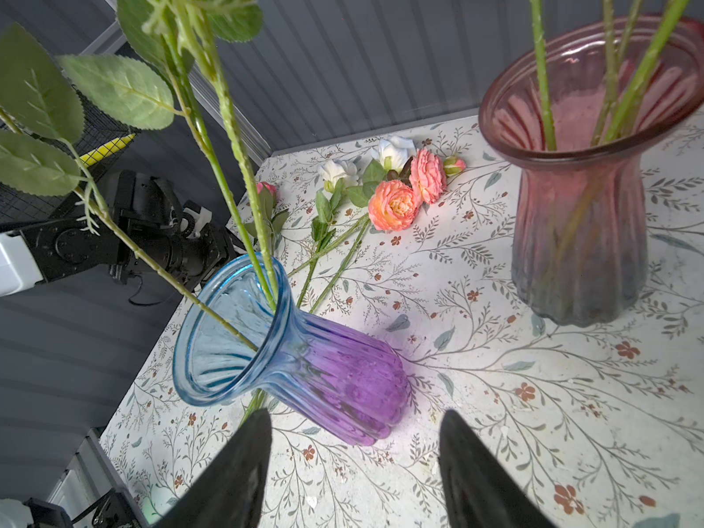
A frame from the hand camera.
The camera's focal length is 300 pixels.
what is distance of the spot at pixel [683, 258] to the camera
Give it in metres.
About 0.267 m.
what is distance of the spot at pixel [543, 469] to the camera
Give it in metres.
About 0.250 m.
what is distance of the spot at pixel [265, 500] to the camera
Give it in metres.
About 0.361 m.
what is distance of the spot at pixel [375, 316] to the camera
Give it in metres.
About 0.405 m.
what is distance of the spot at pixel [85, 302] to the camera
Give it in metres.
About 0.604 m.
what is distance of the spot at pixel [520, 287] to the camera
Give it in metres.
About 0.288 m.
